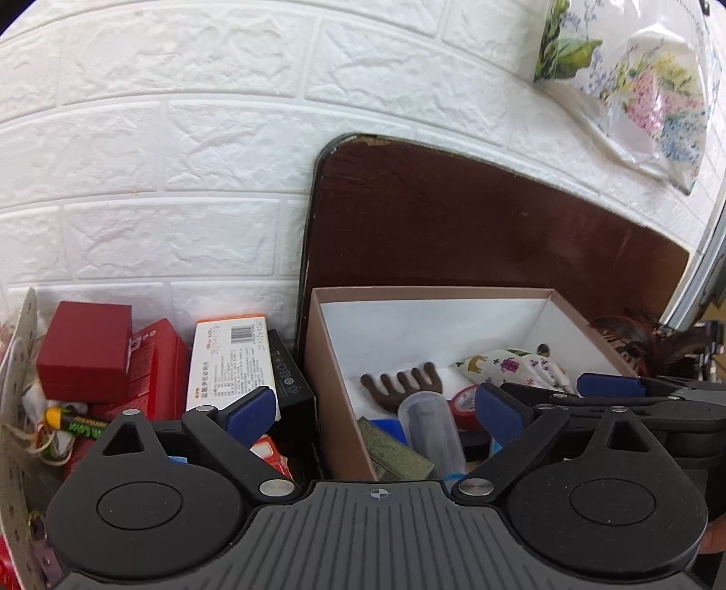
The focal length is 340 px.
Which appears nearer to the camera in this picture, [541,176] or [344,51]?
[344,51]

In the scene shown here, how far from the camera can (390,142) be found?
240 millimetres

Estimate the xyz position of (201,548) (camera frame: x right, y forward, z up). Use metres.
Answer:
(-0.029, 0.040, -0.040)

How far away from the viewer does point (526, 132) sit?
285 mm

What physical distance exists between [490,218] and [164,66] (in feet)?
1.021

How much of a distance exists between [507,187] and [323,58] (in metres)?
0.202

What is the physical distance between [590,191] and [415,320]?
0.963 feet

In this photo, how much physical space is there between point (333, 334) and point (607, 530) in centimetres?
28.8

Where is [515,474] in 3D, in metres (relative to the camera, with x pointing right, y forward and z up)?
(0.030, 0.062, -0.035)

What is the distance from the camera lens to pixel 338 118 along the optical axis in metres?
0.227

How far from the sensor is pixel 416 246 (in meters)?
0.301

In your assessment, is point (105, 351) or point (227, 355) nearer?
point (105, 351)

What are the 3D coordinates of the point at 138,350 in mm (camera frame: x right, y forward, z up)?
(-190, 221, -33)

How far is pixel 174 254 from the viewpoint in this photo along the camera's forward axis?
24.3cm

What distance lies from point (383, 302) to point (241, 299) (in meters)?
0.131

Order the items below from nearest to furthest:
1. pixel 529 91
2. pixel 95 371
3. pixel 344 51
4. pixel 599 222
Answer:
pixel 95 371
pixel 344 51
pixel 529 91
pixel 599 222

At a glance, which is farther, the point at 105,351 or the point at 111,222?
the point at 111,222

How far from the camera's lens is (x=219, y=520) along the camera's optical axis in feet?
0.155

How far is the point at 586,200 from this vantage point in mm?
340

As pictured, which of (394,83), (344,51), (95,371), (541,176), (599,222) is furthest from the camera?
(599,222)

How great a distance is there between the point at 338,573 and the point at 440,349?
1.167 feet

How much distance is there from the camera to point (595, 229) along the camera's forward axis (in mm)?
373

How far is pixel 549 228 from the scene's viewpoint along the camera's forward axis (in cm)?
34.3
